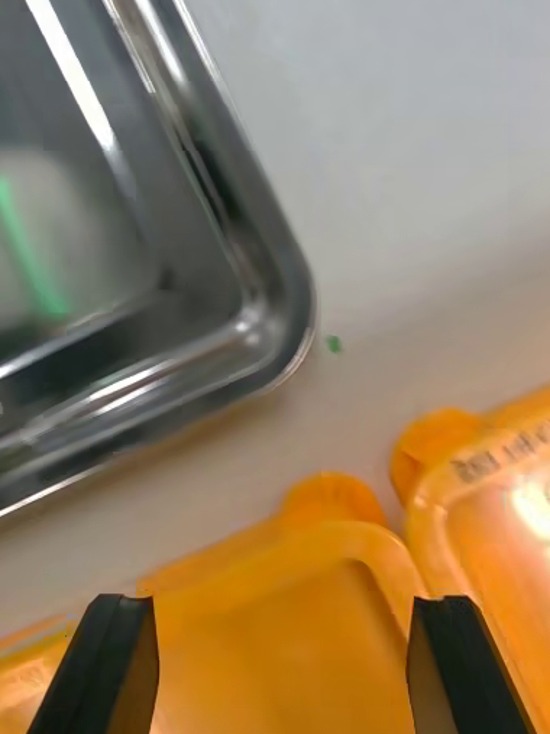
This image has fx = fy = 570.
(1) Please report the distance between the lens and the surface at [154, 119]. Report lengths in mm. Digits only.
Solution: 241
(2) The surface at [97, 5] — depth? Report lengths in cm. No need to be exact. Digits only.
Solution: 23
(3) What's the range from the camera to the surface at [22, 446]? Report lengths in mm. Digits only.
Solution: 268
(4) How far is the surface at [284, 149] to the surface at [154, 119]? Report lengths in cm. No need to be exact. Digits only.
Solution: 6
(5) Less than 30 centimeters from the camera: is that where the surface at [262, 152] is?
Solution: yes
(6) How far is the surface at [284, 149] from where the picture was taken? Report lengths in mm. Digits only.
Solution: 242
